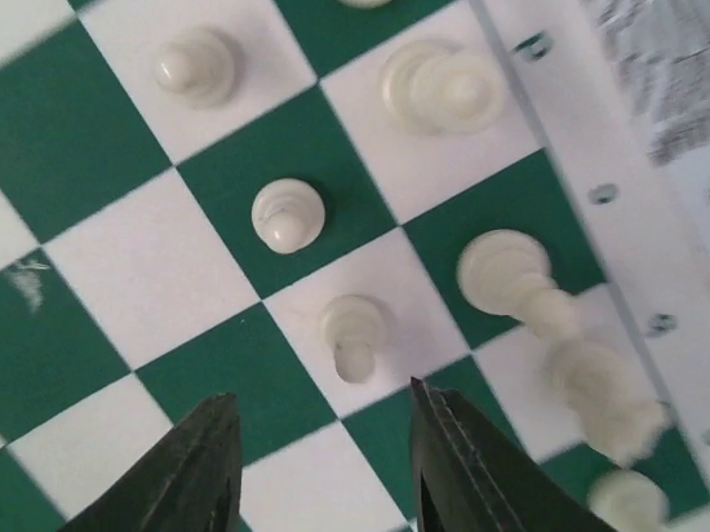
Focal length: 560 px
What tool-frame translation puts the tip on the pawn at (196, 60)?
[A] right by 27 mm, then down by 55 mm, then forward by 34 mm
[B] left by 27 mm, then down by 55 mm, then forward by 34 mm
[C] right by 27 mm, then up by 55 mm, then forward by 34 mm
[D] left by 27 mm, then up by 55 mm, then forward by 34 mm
[D]
